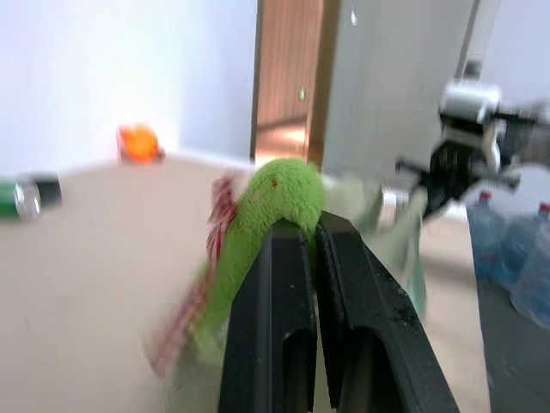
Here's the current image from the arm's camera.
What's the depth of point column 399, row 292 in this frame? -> 0.065m
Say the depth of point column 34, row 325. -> 0.295m
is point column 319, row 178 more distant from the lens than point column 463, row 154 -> no
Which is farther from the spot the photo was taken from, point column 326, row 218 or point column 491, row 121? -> point column 491, row 121
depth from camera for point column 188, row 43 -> 0.893m
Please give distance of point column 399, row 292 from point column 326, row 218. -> 0.032m
